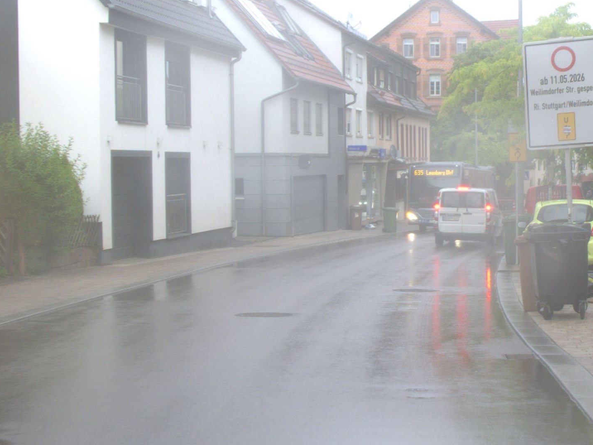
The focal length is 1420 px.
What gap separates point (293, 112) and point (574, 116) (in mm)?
29709

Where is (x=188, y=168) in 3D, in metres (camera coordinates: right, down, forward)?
(-2.89, -1.43, 37.95)

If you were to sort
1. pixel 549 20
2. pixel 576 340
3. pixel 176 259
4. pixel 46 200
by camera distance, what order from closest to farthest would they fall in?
pixel 576 340 → pixel 46 200 → pixel 549 20 → pixel 176 259

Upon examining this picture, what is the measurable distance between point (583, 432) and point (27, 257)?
460 inches

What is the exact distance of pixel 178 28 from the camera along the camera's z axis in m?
35.6

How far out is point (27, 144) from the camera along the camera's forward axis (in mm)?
27909

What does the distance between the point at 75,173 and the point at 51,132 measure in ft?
13.3

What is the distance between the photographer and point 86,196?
28.7 metres

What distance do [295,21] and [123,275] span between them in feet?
107

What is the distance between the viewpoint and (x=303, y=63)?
2008 inches

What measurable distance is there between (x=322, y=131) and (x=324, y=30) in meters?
8.45

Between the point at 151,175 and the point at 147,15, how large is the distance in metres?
4.37

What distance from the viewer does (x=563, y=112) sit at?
2111 cm

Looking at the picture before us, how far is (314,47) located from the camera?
191 feet

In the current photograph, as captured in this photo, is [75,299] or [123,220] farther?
[123,220]

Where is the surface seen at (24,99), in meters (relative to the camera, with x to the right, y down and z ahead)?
(-6.12, -2.74, 32.00)

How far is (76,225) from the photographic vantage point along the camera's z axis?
28.7 metres

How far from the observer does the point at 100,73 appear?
31.6 m

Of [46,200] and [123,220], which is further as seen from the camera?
[123,220]

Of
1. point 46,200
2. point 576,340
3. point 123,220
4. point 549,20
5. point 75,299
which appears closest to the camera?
point 576,340

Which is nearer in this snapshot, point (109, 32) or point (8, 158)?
point (8, 158)

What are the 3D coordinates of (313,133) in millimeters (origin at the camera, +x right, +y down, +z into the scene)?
(627, -3331, 53178)

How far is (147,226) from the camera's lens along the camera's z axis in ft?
116
